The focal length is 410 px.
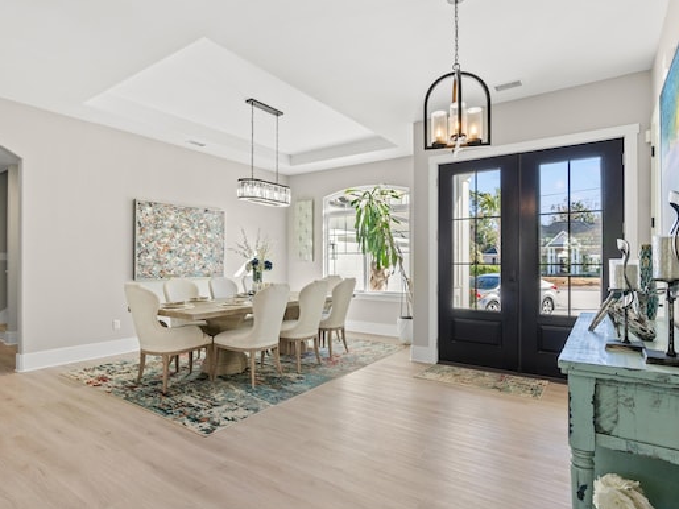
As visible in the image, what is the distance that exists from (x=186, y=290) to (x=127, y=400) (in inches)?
72.1

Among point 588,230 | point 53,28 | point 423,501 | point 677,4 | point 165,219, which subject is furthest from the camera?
point 165,219

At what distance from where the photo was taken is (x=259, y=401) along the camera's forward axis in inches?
134

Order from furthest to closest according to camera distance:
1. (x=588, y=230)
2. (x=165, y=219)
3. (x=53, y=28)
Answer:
(x=165, y=219)
(x=588, y=230)
(x=53, y=28)

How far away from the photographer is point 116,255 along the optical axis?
203 inches

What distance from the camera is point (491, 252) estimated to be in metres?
4.41

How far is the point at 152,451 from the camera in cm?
251

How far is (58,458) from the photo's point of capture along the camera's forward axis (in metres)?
2.41

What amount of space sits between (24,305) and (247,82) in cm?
337

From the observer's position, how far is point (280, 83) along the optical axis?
165 inches

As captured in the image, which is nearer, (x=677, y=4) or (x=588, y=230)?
(x=677, y=4)

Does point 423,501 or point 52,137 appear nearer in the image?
point 423,501

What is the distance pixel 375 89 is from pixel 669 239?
3.16 meters

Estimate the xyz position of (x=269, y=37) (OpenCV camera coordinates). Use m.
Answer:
(-0.53, -1.63, 3.05)

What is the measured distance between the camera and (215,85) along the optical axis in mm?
4208

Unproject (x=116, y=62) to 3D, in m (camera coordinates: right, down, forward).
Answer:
(-1.92, -1.65, 3.46)

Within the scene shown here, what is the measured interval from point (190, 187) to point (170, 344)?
123 inches

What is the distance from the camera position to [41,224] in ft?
14.7

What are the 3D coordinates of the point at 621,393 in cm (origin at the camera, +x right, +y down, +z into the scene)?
(92, 45, 134)

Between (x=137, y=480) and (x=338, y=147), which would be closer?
(x=137, y=480)

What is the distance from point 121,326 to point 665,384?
5527 mm

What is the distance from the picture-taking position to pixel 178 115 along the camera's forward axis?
5.26 metres

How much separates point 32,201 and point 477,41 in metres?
4.73
